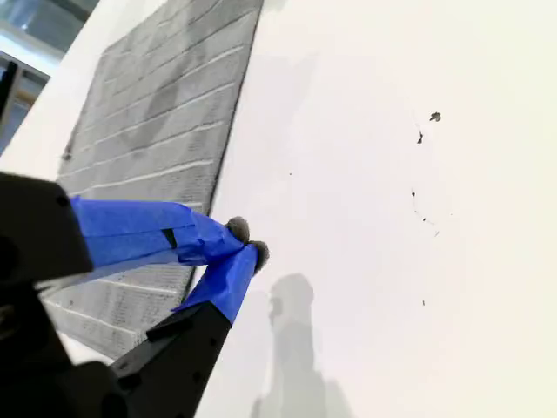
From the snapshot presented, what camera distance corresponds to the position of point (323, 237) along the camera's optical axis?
0.160 metres

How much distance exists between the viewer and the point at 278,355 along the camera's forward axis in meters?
0.154

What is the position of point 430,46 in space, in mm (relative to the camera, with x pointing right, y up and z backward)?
(59, 64, -157)

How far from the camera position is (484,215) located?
0.393ft

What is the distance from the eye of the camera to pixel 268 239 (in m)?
0.181

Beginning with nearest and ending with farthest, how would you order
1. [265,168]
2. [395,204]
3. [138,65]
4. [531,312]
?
[531,312], [395,204], [265,168], [138,65]

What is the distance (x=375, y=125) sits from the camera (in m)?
0.162

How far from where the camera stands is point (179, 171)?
9.80 inches

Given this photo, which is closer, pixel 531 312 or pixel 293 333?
pixel 531 312

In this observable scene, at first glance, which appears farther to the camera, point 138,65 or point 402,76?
point 138,65

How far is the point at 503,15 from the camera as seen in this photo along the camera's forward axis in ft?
0.454

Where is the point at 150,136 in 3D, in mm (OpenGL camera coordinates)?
(-98, 54, -294)

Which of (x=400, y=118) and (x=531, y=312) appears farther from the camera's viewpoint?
(x=400, y=118)

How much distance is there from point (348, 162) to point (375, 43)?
58mm

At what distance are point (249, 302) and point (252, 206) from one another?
48 millimetres

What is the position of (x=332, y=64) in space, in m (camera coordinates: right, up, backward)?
(0.025, 0.071, -0.195)

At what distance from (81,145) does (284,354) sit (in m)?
0.337

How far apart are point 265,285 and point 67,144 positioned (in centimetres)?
35.8

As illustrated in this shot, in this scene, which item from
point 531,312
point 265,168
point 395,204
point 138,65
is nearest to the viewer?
point 531,312

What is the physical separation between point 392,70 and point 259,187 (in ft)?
0.267

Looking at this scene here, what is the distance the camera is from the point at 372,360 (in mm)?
129

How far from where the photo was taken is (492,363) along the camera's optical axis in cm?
10.5

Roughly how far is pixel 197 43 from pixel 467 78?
219 mm
